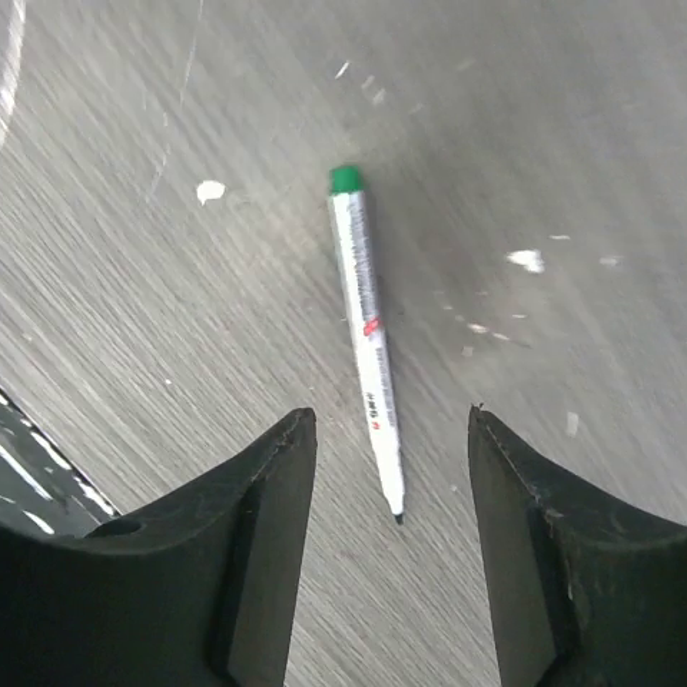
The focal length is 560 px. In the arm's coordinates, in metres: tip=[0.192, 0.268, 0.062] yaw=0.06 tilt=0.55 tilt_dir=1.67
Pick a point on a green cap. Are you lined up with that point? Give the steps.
Green cap: at (344, 178)
Spot straight below the gripper: (393, 351)
Offset right in the picture ≈ -0.014 m
Offset up in the picture ≈ 0.059 m
Picture right, in the arm's axes = (cos(yaw), sin(yaw)) = (cos(0.06), sin(0.06)) = (0.998, 0.060)
Picture up, in the arm's axes = (-sin(yaw), cos(yaw)) = (-0.060, 0.998)
Move = offset right × picture right + offset up × picture up = -0.014 × (0.998, 0.060) + 0.059 × (-0.060, 0.998) = (-0.018, 0.058) m
Goal = tip + move = (0.192, 0.268) + (-0.018, 0.058) = (0.174, 0.326) m
Distance to move = √((-0.018)² + 0.058²) = 0.061 m
Lined up (within 0.02 m)? 0.061 ≥ 0.02, so no
